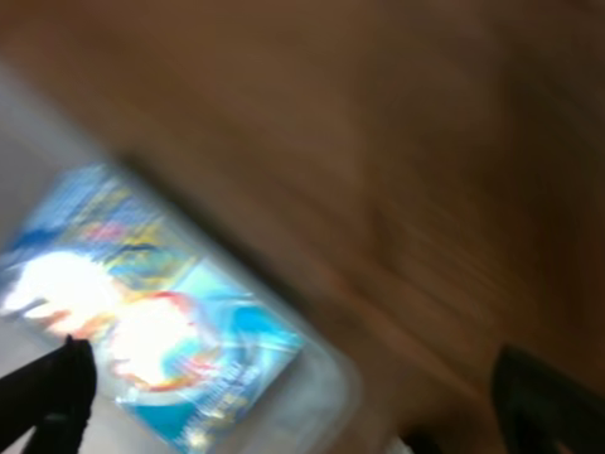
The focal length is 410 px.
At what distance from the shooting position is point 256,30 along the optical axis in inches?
10.86

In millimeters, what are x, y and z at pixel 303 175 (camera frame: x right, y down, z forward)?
(0, -35, 281)

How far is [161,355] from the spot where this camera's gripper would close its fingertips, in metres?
0.178

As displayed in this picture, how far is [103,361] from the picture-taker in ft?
0.802

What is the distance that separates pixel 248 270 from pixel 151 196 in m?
0.083

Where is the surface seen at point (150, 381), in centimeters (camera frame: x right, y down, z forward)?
(-9.3, 9.4, 24.6)

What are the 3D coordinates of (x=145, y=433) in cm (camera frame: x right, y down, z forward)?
(-10.9, 14.3, 27.9)

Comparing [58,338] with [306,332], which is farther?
[306,332]

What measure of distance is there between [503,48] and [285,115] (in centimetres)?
16.1

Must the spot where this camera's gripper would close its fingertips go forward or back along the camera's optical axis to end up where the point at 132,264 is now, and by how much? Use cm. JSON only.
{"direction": "forward", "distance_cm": 14.8}

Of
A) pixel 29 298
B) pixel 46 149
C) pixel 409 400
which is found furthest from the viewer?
pixel 409 400

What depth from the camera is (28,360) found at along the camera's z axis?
27.2 cm

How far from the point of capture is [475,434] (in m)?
0.296

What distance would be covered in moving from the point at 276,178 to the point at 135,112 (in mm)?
105

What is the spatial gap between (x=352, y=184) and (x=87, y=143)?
0.181 m

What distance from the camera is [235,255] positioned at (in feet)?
0.917

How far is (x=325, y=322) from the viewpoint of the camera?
0.286 metres

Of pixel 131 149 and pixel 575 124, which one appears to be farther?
pixel 575 124

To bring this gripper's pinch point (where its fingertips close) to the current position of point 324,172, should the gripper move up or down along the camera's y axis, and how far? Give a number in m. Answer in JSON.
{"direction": "up", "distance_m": 0.072}

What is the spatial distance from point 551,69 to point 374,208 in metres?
0.160

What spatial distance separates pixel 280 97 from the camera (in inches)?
10.96

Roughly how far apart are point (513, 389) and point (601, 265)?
0.896 ft

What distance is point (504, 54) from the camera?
0.289 m

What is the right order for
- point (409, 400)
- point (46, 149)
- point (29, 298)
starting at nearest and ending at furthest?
point (29, 298) < point (46, 149) < point (409, 400)

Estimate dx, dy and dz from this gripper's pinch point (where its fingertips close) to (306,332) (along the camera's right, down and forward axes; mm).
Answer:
(5, 39, 190)

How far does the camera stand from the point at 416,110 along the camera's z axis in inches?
11.24

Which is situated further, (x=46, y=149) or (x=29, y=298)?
(x=46, y=149)
